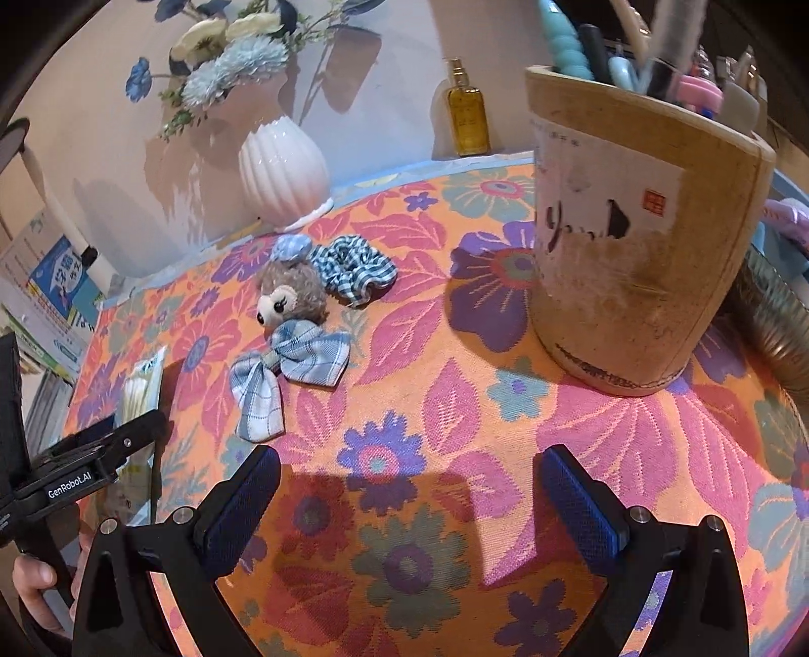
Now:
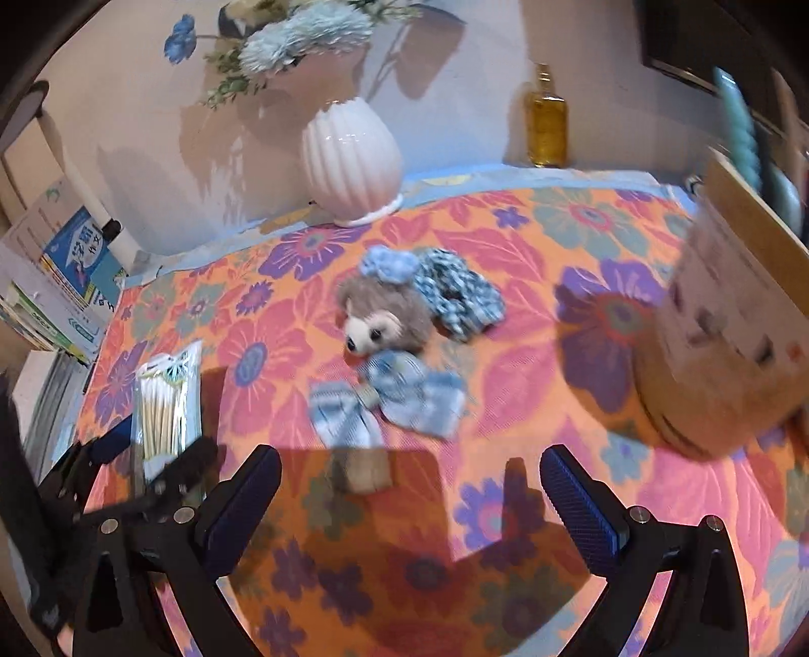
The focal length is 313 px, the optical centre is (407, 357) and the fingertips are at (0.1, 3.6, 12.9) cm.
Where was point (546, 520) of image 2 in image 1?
[426, 461]
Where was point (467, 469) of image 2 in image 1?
[352, 415]
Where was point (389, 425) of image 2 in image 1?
[288, 381]
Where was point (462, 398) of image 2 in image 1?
[348, 351]
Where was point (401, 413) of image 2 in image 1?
[295, 369]
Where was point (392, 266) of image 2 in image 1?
[286, 247]
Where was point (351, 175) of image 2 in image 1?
[280, 185]
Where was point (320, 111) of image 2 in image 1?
[250, 133]
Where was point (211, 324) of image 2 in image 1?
[170, 329]
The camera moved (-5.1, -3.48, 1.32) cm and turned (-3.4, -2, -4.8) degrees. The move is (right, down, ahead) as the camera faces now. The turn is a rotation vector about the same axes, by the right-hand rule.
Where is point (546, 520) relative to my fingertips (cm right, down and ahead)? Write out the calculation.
In image 1: (426, 461)
Lens distortion: too large to triangulate
Depth by eye ≈ 11.2 cm
Right of the camera ≈ 6.0 cm
Down from the camera ≈ 7.1 cm
Offset = (right, down, depth) − fingertips = (6.0, 7.1, 11.2) − (0.1, 3.6, 12.9) = (5.9, 3.5, -1.7) cm
Would the fingertips close on that exact spot? no
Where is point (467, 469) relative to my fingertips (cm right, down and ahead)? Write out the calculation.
In image 1: (352, 415)
Lens distortion: small
Without the rotation = (352, 415) rotated by (3.4, 2, 4.8) degrees = (360, 391)
Disparity in x = 360 − 467 = -107 px
Pixels from centre = 360 − 407 = -47 px
Depth = (focal length × move right − pixels from centre × move ahead) / disparity = (313 × (-5.1) − (-47) × 1.32) / (-107) = (-1596.3 − (-62.04)) / (-107) = -1534.26 / (-107) = 14.3 cm
Right of the camera ≈ 2.9 cm
Down from the camera ≈ 5.5 cm
Offset = (right, down, depth) − fingertips = (2.9, 5.5, 14.3) − (0.1, 3.6, 12.9) = (2.8, 1.9, 1.4) cm
Would the fingertips close on that exact spot? no
